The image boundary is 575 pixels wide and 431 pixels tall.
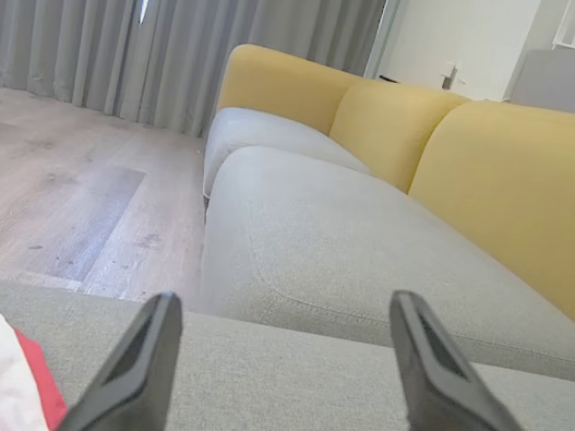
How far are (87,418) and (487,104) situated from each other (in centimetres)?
162.8

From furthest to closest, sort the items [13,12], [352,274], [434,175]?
[13,12] > [434,175] > [352,274]

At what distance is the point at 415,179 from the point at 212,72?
2233 mm

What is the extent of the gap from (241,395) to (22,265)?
108.1 centimetres

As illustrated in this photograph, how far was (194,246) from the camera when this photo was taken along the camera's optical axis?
1.673 meters

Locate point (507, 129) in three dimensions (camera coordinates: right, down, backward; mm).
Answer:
(533, -206, -1315)

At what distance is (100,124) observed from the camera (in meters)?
3.143

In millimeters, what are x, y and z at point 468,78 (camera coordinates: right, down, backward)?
(738, -556, -2234)

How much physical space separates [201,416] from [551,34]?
2.004 metres

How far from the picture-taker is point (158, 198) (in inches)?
81.70

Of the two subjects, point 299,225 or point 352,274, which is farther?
point 299,225

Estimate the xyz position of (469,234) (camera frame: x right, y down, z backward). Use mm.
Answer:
(446, 47, -1308)

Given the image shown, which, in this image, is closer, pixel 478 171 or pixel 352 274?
pixel 352 274

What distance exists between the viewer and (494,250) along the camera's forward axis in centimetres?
118.4

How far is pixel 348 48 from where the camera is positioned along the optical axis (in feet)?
12.119

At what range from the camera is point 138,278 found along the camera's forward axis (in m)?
1.338

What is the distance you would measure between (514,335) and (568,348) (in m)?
0.092

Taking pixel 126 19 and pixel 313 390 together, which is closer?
pixel 313 390

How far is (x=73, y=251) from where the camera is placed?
1.385m

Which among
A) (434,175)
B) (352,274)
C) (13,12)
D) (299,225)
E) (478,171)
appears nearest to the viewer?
(352,274)

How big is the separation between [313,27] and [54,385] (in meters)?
3.617

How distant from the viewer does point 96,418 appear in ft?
0.232

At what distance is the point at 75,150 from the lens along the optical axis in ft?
7.894
